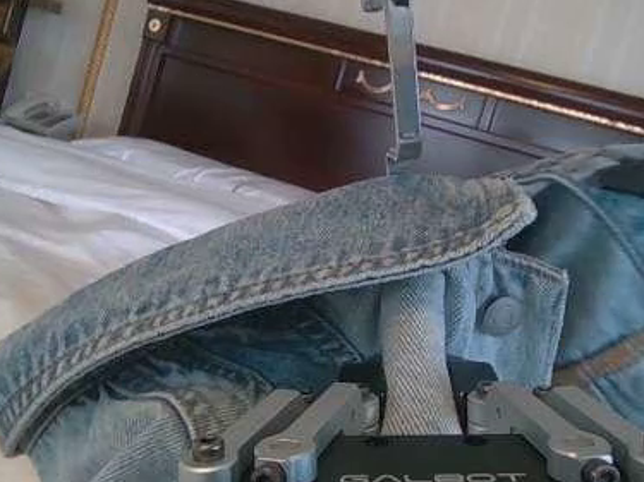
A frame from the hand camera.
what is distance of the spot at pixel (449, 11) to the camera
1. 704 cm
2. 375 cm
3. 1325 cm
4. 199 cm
4
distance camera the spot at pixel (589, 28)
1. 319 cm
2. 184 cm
2
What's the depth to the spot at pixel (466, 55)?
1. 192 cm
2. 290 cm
1
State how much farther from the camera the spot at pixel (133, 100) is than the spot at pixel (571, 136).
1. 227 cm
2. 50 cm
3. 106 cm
2
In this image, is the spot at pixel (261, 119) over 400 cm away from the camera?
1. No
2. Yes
1
